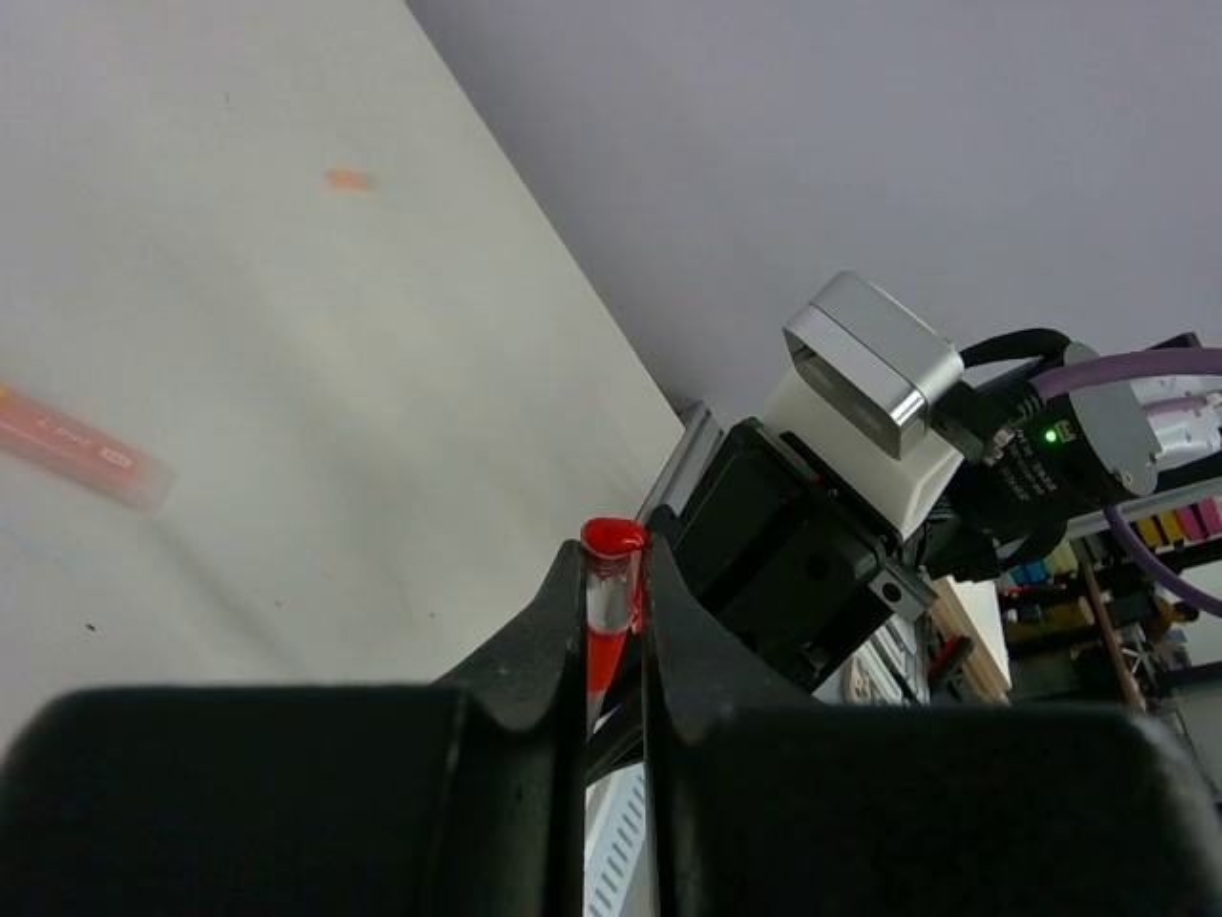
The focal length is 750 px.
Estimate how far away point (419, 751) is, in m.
0.037
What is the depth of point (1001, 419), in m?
0.184
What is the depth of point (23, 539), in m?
0.301
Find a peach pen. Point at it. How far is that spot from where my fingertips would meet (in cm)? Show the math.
Where the fingertips would meet: at (613, 555), depth ≈ 14.9 cm
Peach pen: at (48, 438), depth ≈ 31.0 cm
Ahead = object depth − fingertip depth = 31.0 − 14.9 = 16.1 cm
Right of the fingertips ≈ -23.9 cm
Down from the fingertips ≈ -2.8 cm
Distance = √(ahead² + right² + down²) = √(16.1² + (-23.9)² + (-2.8)²) = 29.0 cm
